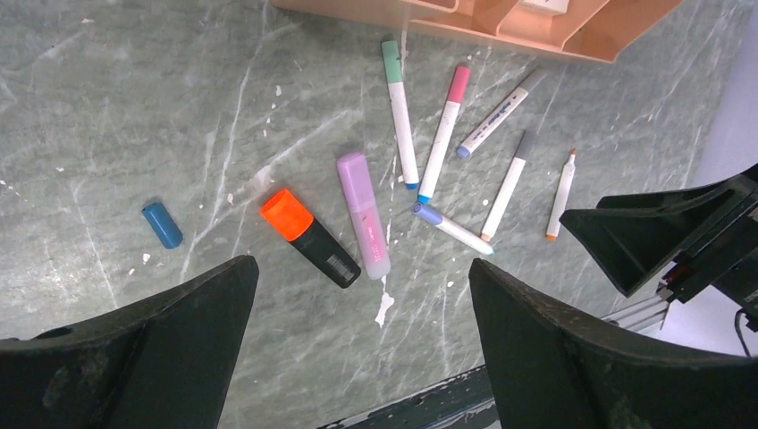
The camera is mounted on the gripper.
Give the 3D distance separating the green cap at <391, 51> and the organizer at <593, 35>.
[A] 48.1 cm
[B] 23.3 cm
B
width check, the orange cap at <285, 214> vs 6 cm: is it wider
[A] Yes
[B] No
B
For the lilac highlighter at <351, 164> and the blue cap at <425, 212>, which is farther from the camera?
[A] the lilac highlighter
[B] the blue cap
B
